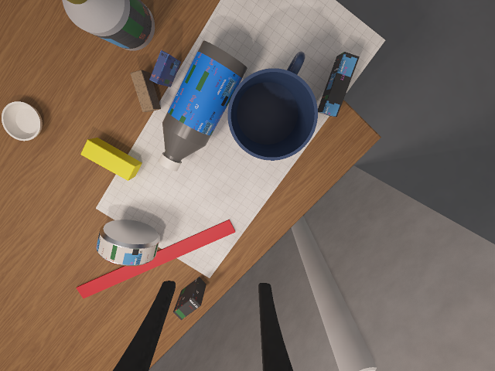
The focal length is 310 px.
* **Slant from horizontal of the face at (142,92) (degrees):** 1
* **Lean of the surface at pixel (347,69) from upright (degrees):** 90
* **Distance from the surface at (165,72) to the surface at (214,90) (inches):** 3
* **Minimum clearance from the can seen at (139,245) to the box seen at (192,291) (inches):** 3
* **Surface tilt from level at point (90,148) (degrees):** 1
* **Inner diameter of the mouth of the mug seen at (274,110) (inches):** 4
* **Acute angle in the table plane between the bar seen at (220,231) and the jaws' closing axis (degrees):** 27
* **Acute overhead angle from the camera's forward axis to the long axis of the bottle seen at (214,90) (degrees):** 28
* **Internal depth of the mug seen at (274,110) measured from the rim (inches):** 4
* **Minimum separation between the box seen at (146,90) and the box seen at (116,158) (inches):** 3
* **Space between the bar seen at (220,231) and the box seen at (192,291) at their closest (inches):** 2
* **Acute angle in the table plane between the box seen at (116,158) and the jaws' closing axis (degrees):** 29
